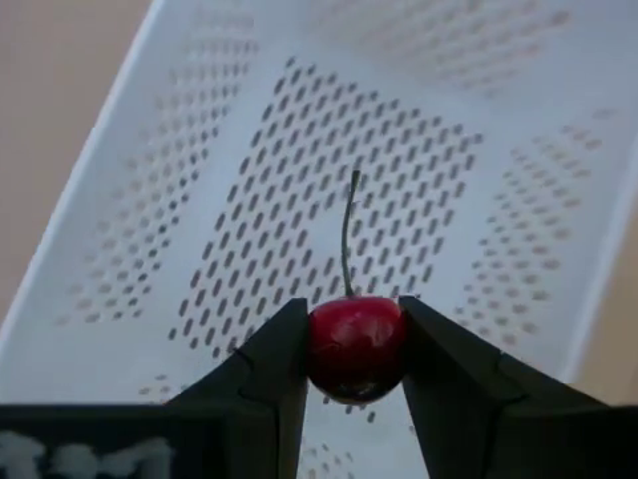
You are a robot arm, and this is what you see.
Between the glossy red cherry located at column 355, row 347 and the spot at column 356, row 133, which is nearer the lens?
=> the glossy red cherry located at column 355, row 347
Between the spot at column 459, row 24 and the spot at column 267, row 238, which is nearer the lens?
=> the spot at column 459, row 24
How far away from the viewer does the spot at column 324, row 234 sit?
=> about 205 mm
What depth would a depth sensor at the camera report for the spot at column 16, row 27?
=> about 208 mm
distance camera the spot at column 415, row 230
=> about 207 mm
what depth is the spot at column 200, row 306 at
=> about 198 mm
Taking depth into account, what's the distance between the spot at column 267, row 238 and the glossy red cherry located at column 355, row 347?
=> about 124 mm
